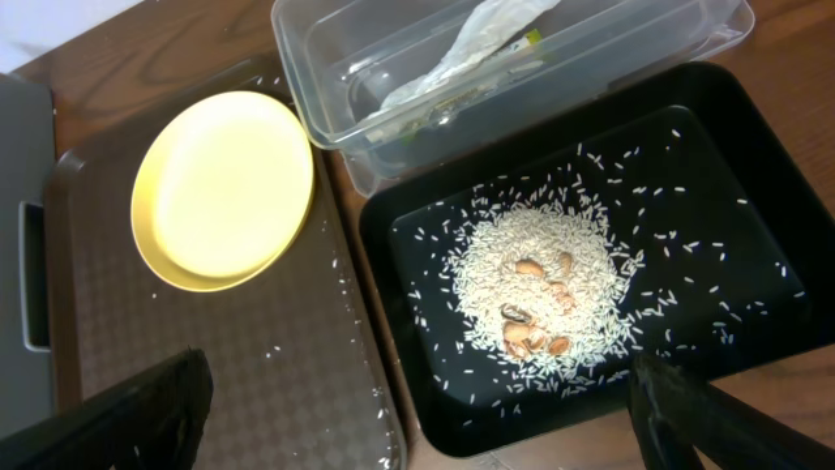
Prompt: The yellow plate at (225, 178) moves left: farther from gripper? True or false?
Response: True.

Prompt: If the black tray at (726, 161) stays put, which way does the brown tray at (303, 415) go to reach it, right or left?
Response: Right.

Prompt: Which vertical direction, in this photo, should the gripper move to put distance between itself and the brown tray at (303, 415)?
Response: Up.

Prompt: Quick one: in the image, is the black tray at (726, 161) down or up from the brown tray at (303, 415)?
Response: Up.

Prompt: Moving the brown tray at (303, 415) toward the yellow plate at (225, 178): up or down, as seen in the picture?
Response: Up.

